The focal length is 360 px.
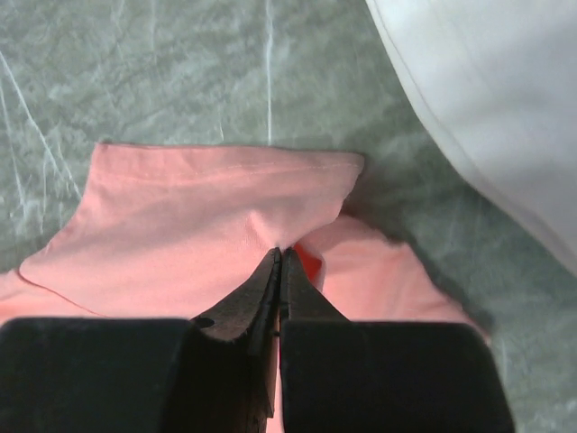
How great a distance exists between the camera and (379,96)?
0.201 meters

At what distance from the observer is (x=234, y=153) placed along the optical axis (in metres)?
0.223

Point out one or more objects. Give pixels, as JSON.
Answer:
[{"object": "white shirt", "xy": [487, 100]}]

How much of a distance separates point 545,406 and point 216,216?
9.07 inches

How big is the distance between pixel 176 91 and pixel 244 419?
20.9cm

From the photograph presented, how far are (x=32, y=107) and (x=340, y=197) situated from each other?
228mm

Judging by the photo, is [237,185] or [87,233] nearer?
[237,185]

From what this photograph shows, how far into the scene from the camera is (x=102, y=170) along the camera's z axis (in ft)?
0.802

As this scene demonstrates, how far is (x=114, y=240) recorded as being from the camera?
0.248 meters

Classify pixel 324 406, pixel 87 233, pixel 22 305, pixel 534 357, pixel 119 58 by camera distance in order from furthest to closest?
pixel 22 305 → pixel 87 233 → pixel 119 58 → pixel 534 357 → pixel 324 406

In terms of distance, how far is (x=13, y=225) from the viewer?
26.9 cm

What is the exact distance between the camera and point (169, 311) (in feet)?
0.819

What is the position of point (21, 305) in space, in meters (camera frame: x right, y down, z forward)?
(-0.221, 0.073, 0.282)

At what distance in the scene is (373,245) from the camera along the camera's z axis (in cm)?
20.5

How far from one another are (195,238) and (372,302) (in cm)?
11.9

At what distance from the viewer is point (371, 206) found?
21.2cm

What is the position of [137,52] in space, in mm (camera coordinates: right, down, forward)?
(-102, -104, 226)
